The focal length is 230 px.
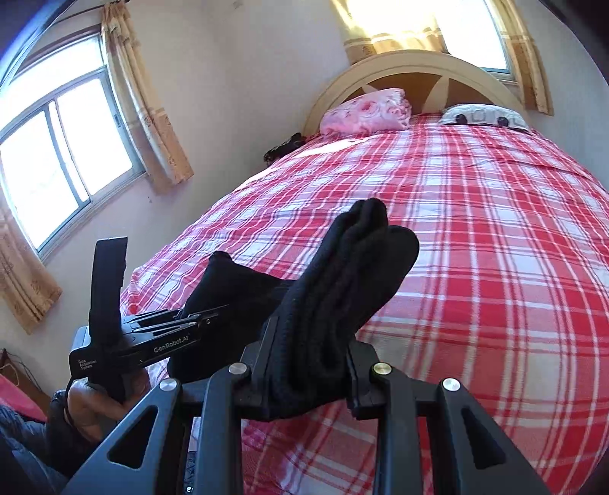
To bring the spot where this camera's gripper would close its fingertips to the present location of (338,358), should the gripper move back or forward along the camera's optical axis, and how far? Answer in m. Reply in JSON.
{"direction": "back", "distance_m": 0.041}

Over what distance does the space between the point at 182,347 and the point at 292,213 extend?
0.435 meters

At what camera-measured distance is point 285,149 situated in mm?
1676

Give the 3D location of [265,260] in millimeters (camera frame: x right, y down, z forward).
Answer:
(-78, -3, 440)

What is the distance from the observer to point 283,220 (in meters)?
0.549

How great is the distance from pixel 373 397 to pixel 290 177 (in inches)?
34.19

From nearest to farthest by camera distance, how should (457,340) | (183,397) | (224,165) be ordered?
(183,397) < (457,340) < (224,165)

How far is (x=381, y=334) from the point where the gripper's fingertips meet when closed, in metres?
0.131

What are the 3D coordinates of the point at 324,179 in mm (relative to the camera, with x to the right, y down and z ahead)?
(53, -250, 681)

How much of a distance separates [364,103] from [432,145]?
63.8 centimetres

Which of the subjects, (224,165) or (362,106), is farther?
(224,165)

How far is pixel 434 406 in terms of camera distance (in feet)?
0.198

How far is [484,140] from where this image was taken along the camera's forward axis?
65.6 cm

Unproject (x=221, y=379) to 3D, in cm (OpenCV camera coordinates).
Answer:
(-2.9, 4.0, 6.9)

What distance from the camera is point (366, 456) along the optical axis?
5.51 inches

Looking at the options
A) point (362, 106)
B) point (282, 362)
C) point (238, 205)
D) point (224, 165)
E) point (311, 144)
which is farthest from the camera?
point (224, 165)

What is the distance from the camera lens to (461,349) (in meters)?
0.171

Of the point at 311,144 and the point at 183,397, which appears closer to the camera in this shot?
the point at 183,397

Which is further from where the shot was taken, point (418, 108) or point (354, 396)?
point (418, 108)

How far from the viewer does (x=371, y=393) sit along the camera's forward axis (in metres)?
0.068

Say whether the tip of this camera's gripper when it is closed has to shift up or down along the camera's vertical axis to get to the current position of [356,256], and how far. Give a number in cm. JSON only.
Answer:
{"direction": "up", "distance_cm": 3.9}

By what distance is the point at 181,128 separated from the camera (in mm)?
1369

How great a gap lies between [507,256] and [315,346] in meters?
0.308

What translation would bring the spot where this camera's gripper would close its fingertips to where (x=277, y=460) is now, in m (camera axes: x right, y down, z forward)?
(-0.029, 0.152, 0.033)

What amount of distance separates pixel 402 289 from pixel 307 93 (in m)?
1.947

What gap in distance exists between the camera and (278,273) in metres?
0.395

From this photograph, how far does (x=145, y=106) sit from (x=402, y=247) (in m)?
1.699
